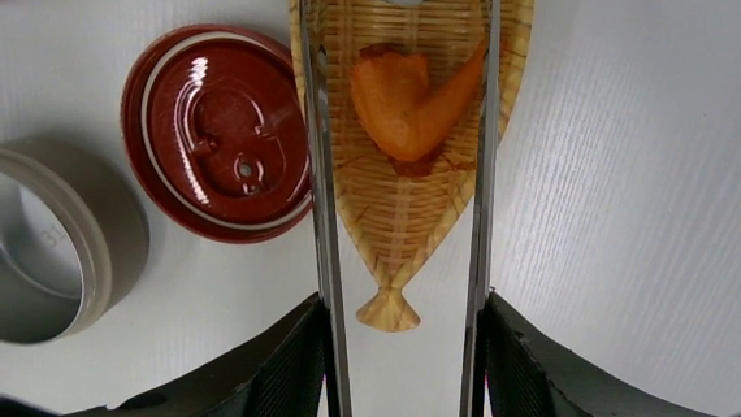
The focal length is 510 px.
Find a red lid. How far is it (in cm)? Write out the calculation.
Location: (212, 118)
Endpoints: (199, 25), (230, 241)
Span in pixels = sqrt((230 - 199)^2 + (241 - 25)^2) = 218 px
Physical span: about 11.7 cm
Depth = focal length * physical span / span in pixels = 510 * 11.7 / 218 = 27.4 cm
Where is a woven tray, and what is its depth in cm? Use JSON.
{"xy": [397, 216], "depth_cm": 26.1}
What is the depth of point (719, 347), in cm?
29.1
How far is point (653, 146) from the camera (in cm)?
25.7
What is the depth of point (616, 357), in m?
0.303
